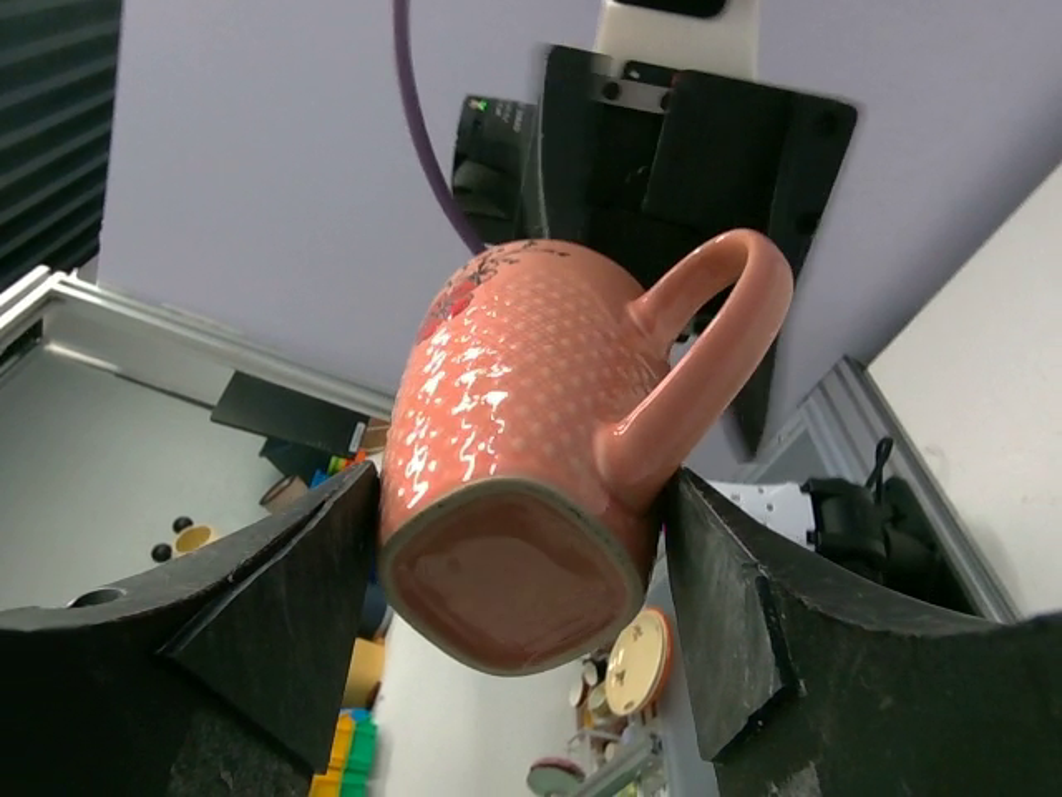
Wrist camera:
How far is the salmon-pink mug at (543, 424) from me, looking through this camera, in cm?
12.6
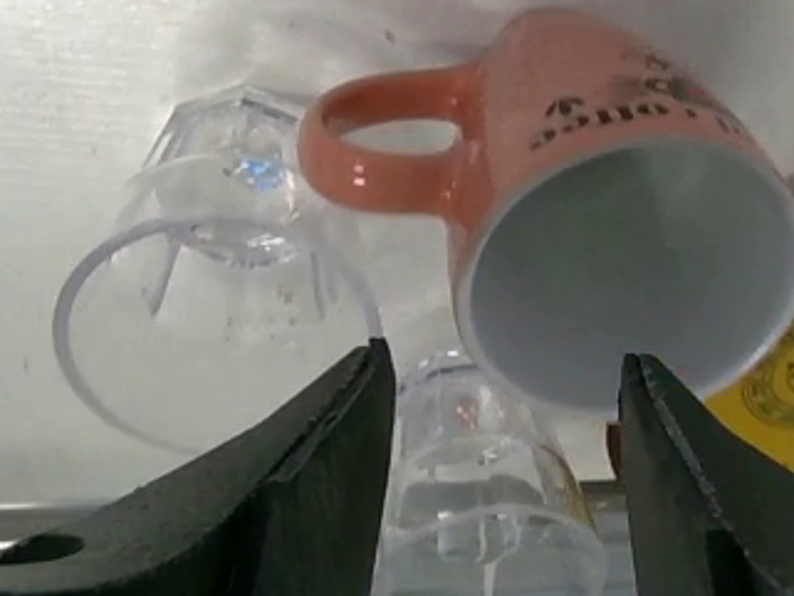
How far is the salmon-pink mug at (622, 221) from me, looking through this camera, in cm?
18.6
